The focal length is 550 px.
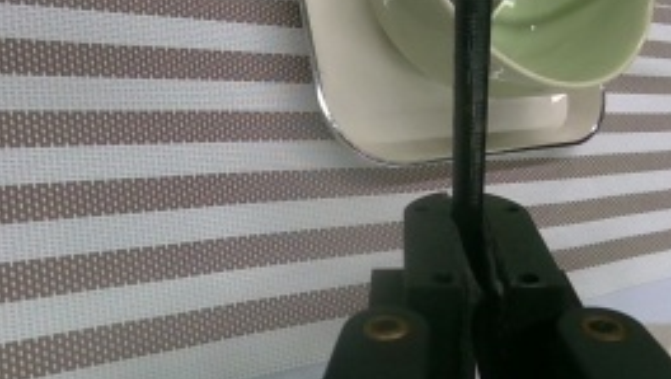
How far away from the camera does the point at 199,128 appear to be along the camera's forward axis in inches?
7.84

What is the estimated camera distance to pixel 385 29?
214 mm

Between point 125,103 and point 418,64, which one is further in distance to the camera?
point 418,64

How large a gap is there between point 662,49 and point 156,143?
29.2cm

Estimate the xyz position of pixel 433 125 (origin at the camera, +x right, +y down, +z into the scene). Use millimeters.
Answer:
(42, -27, 233)

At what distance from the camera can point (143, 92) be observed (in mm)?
194

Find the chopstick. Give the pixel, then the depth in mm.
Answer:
(471, 80), 87 mm

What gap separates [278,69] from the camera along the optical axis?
0.214 meters

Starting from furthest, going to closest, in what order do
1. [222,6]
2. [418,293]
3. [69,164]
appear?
[222,6] > [69,164] > [418,293]

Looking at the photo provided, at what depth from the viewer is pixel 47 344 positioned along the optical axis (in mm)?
171

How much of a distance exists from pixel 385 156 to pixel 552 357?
14.5cm

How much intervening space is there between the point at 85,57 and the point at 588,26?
19.4 centimetres

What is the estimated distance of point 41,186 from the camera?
0.584 feet

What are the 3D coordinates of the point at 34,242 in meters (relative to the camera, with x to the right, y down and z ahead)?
(-0.088, 0.016, 0.174)

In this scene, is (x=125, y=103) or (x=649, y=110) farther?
(x=649, y=110)

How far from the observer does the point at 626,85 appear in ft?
0.964

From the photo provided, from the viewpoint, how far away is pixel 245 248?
0.649 feet
